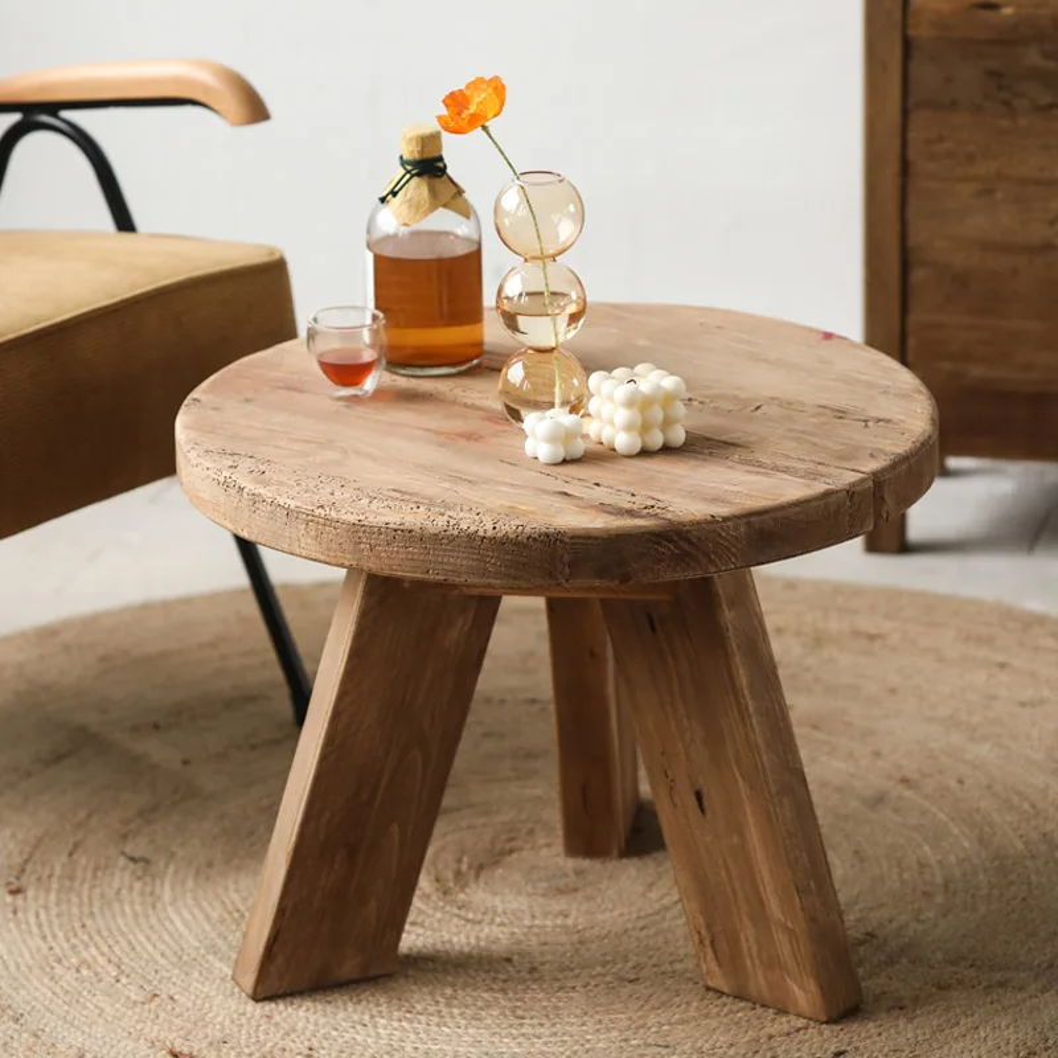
Give me the width of the round wooden coffee table, please. Round it. Tell me briefly.
The round wooden coffee table is roughly 0.6 m across.
How broad is the glass bottle? Round it. Tell me briefly.
Width-wise, the glass bottle comes in at 0.1 m.
How far is the white bubble candle seen at column 636, row 409 to the glass bottle seen at column 426, row 265? Round it. Answer in a sentence.
The glass bottle seen at column 426, row 265 lies at a distance from the white bubble candle seen at column 636, row 409 of about 0.3 m.
Give an estimate of the overall length of the glass bottle. Round it. Answer in a sentence.
The estimate for the length of the glass bottle is 0.2 m.
Would a ruler show the white bubble candle seen at column 636, row 409 as wider than 0.1 m? Yes or no?
No.
